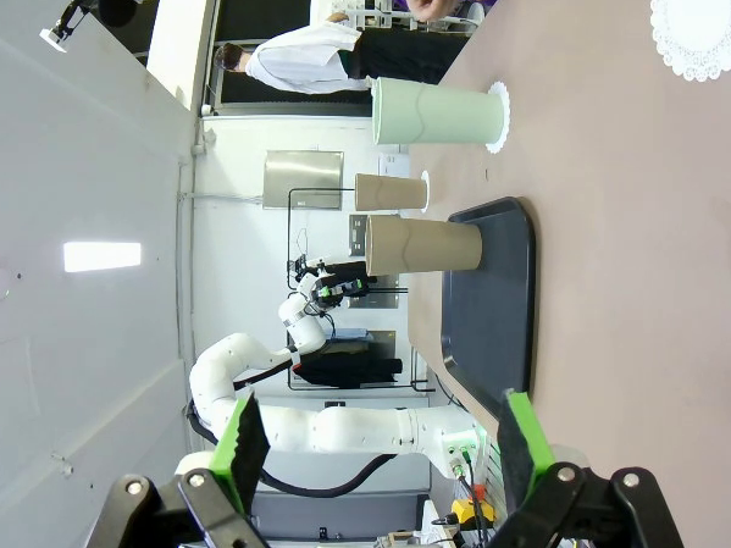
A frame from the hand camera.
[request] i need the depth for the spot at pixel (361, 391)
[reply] Roughly 4.247 m.
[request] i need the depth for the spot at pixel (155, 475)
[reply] Roughly 3.086 m.
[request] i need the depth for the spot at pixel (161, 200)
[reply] Roughly 3.424 m.
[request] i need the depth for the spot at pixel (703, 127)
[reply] Roughly 0.197 m.
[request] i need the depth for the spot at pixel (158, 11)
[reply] Roughly 3.714 m.
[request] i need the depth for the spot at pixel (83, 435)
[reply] Roughly 2.139 m.
